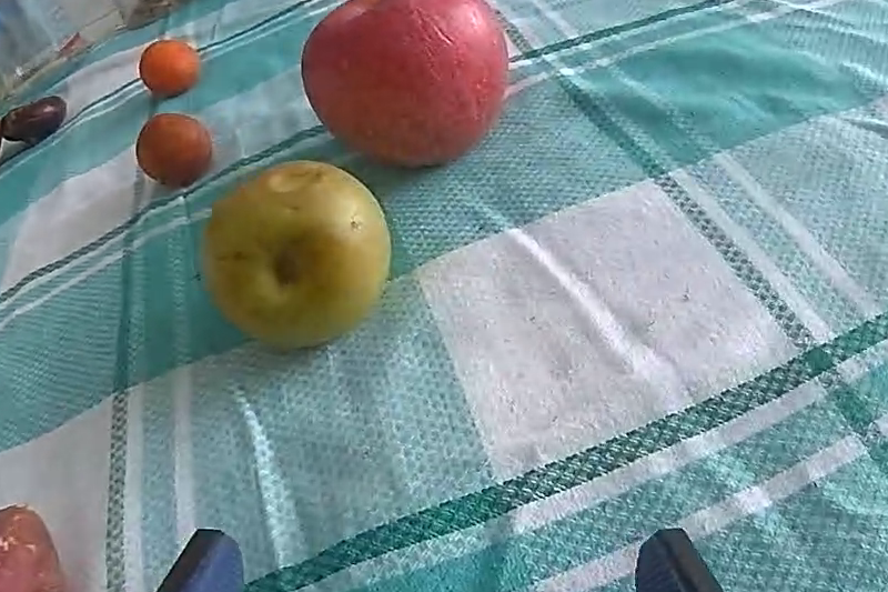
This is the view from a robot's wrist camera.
[request] Does the yellow-green apple at (x=299, y=254) have a width smaller than 30 mm? (Y/N)
[reply] N
[request] To put the yellow-green apple at (x=299, y=254) at the red apple at (x=406, y=71), which way in the frame must it move? Answer with up or down.
[reply] up
